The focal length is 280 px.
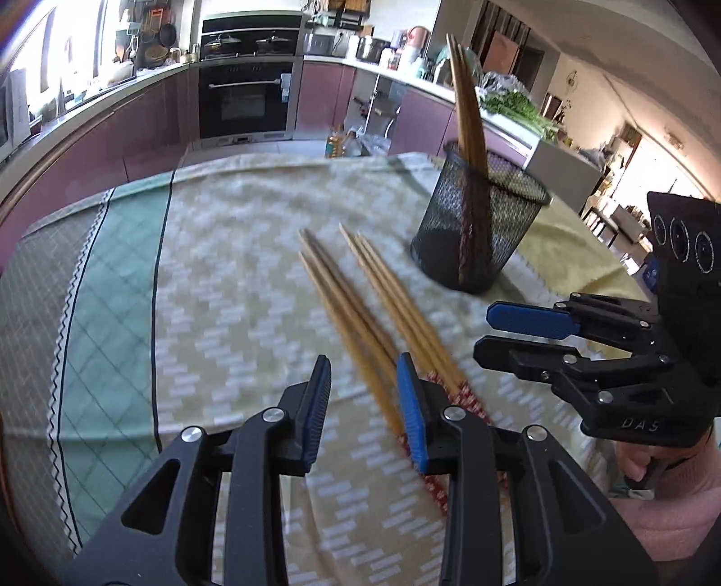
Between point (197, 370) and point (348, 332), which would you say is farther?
point (348, 332)

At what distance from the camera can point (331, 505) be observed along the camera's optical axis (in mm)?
102

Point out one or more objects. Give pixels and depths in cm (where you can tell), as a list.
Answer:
- loose chopsticks (361, 305): 18.3 cm
- black mesh cup (478, 226)
- patterned tablecloth (234, 251): 19.2 cm

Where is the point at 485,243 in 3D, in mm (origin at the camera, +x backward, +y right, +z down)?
(-177, 84, -33)

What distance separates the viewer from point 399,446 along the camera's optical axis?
0.128 m

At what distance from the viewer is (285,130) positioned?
2.000 meters

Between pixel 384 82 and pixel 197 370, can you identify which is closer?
pixel 197 370

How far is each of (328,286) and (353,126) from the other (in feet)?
6.523

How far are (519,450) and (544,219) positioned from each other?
0.397 metres

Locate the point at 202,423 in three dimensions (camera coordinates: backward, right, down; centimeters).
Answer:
(-11.3, -8.2, 6.7)

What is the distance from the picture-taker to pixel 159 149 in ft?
3.430

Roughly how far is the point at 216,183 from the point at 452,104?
3.301 feet

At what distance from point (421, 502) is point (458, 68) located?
29.8cm

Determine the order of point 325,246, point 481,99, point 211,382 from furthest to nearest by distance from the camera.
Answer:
point 481,99 → point 325,246 → point 211,382

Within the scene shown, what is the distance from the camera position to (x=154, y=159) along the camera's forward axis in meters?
0.995

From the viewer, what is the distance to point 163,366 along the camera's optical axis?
12.5 cm

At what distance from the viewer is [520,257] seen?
270 millimetres

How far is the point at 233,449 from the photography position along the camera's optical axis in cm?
6.5
